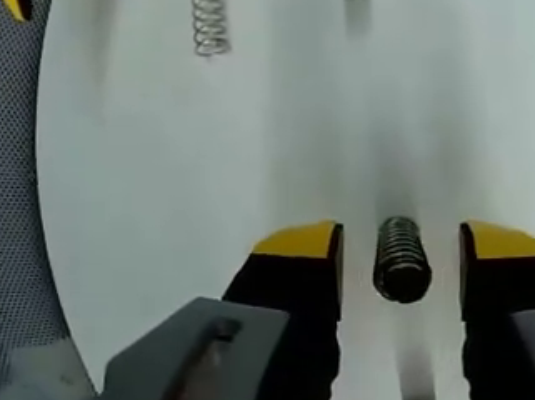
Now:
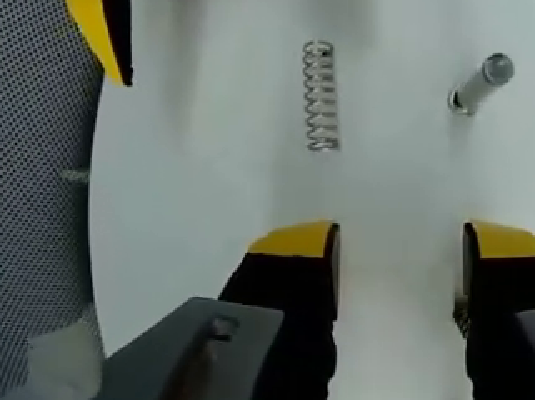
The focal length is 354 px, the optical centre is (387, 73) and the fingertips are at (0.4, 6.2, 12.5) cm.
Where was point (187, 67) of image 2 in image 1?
[108, 23]
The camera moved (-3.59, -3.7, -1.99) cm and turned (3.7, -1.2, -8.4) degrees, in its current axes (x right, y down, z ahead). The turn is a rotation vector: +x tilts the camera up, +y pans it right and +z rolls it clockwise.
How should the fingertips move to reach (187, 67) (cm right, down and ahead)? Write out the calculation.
In image 1: (108, 23)
Lens distortion: too large to triangulate
Depth ~ 17.6 cm
Right of the camera ~ -11.2 cm
Down from the camera ~ -0.3 cm
Offset = (right, down, depth) - fingertips = (-11.2, -0.3, 17.6) - (0.4, 6.2, 12.5) = (-11.6, -6.5, 5.1) cm
Between the fingers? no
